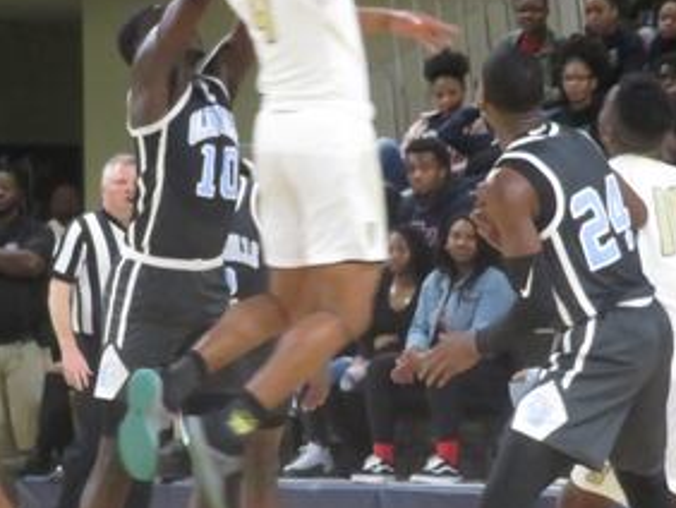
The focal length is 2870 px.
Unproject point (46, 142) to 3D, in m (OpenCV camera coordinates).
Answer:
(-2.78, -1.06, 27.40)

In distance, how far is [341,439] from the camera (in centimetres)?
1612

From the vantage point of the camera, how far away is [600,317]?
7912 mm

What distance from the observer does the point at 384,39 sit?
20.8m

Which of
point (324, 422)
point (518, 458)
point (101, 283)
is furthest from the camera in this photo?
point (324, 422)

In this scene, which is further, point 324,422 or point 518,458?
point 324,422

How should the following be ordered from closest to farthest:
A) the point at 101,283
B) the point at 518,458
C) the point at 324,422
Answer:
the point at 518,458 < the point at 101,283 < the point at 324,422

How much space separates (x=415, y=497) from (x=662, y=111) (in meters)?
6.83

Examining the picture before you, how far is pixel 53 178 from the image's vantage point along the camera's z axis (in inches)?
1090

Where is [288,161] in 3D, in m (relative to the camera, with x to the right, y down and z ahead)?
(-0.14, -0.26, 8.18)

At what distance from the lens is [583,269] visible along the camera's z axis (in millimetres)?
7912

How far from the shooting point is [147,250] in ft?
29.7

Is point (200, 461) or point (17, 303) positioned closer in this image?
point (200, 461)

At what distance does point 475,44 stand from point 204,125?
11648mm

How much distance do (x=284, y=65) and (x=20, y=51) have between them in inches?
752

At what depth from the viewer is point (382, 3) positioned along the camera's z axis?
21281 mm

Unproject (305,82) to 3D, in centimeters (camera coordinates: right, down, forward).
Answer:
(-9, -49, 821)

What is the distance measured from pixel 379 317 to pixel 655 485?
777 cm

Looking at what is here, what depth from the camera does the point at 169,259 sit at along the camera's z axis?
9037mm

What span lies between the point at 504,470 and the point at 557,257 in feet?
2.02

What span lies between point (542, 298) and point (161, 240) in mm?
1524

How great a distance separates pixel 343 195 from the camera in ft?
26.8

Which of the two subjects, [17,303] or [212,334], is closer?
[212,334]
